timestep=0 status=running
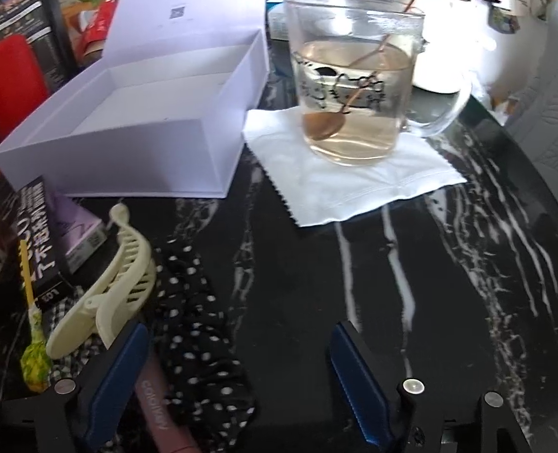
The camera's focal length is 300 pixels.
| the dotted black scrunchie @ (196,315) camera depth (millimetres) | 116 |
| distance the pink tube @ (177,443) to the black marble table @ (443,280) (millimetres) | 147 |
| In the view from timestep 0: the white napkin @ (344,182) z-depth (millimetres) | 193 |
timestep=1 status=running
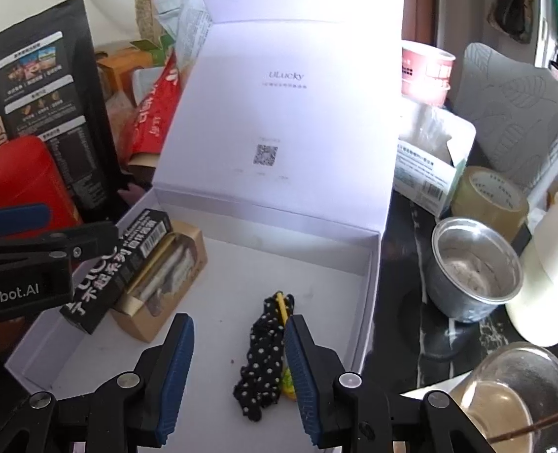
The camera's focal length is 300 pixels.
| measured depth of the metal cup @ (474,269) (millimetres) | 264 |
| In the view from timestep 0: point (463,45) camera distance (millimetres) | 235 |
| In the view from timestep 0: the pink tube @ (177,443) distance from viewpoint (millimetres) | 88 |
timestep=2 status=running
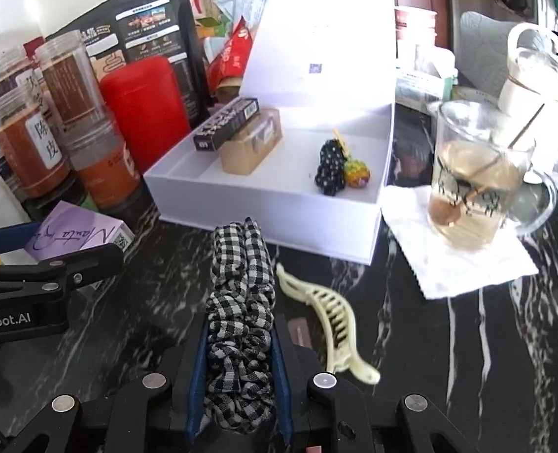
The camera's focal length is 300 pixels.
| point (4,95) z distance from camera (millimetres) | 179 |
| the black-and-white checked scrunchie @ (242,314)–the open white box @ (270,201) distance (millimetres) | 140 |
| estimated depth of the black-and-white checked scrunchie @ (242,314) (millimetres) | 109 |
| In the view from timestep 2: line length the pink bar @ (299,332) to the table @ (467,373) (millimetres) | 124 |
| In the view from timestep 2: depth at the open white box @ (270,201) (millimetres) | 238 |
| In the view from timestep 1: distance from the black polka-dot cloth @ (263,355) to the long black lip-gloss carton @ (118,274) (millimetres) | 118 |
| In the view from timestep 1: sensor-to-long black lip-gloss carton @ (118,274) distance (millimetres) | 194 |
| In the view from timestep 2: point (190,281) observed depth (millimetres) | 247 |
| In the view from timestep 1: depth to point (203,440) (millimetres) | 165 |
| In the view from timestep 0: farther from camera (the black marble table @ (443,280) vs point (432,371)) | black marble table @ (443,280) |
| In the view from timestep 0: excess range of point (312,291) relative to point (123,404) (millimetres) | 70 |
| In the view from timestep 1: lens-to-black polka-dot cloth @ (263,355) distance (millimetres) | 193 |
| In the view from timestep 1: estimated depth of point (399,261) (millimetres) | 290 |
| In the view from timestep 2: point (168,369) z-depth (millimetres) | 79 |
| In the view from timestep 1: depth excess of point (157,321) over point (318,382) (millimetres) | 146 |
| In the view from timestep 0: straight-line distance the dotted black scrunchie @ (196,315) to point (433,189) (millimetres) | 167 |
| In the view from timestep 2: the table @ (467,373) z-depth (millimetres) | 160 |
